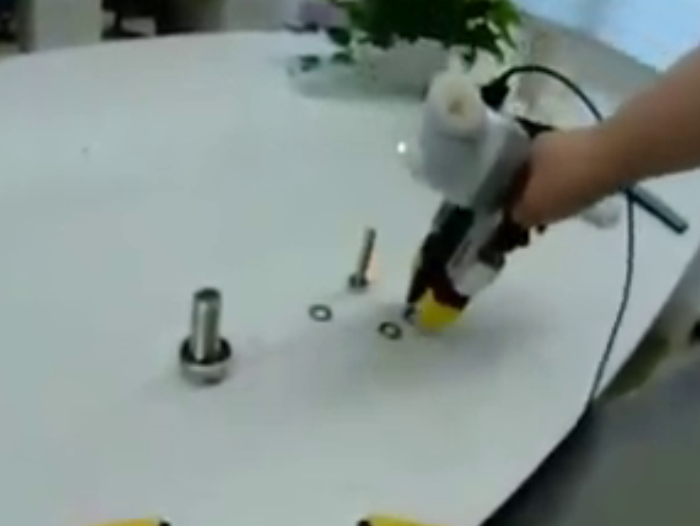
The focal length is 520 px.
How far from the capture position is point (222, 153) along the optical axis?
64.3 cm

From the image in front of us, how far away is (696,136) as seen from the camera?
0.894 ft

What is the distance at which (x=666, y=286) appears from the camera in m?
0.63

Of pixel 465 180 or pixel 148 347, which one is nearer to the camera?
pixel 465 180

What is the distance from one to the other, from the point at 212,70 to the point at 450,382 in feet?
2.65

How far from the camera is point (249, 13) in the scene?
10.405 feet

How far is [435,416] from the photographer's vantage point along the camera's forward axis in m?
0.36

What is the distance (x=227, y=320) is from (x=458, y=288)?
18.0cm

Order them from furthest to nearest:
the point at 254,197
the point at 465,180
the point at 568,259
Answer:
the point at 568,259 → the point at 254,197 → the point at 465,180

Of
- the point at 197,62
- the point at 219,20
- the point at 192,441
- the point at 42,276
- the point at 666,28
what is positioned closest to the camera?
the point at 192,441

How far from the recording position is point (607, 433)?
1.212 ft

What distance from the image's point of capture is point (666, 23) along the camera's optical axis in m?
1.93

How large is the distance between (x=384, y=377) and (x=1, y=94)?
797 mm

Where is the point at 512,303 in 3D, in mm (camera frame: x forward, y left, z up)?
(505, -164, -38)

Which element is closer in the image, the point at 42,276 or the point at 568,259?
the point at 42,276

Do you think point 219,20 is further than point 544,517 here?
Yes

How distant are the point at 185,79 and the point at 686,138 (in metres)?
0.83

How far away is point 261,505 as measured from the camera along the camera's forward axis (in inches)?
10.97

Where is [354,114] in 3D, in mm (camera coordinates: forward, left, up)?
(866, -13, 253)

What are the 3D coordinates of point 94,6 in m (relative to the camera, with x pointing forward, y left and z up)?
(2.487, 1.404, 1.524)

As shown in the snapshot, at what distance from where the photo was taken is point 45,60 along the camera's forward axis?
2.960 feet

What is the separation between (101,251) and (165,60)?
0.69 metres

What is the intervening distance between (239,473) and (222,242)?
0.25 meters
